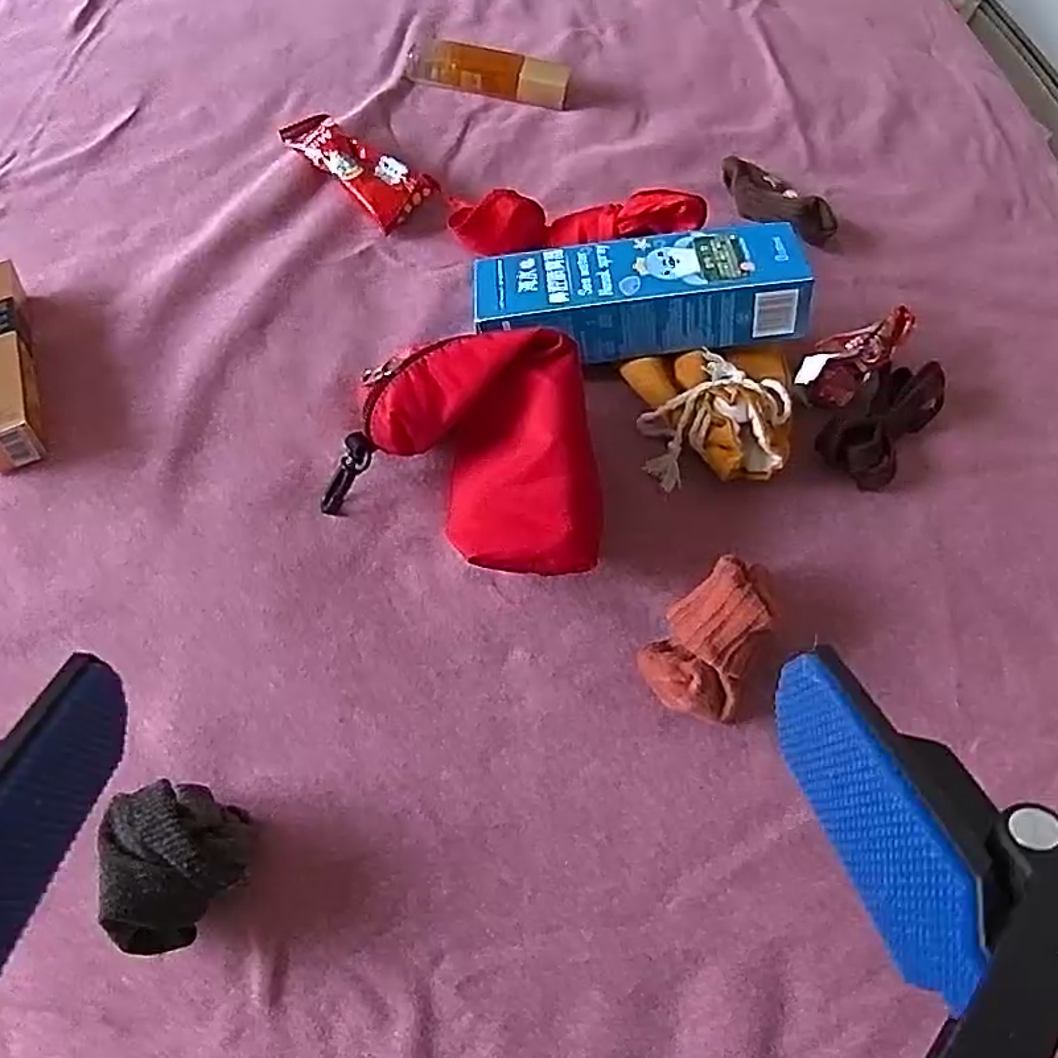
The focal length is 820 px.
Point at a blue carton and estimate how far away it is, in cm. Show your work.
Position in the image: (641, 289)
Edge pixels: (636, 238), (651, 355)
Size in the image = √((651 − 636)² + (355 − 238)²) = 118 px
Real size ≈ 6.2 cm
Distance from the camera = focal length × real size ÷ size in the image = 820 × 6.2 ÷ 118 = 43.1 cm
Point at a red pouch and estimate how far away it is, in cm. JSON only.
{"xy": [515, 440], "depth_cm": 36.6}
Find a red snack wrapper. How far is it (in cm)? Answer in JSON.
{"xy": [358, 168], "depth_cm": 49.8}
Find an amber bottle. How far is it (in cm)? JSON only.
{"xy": [494, 74], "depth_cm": 55.8}
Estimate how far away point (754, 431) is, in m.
0.389
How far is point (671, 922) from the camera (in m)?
0.302
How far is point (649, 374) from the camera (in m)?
0.422
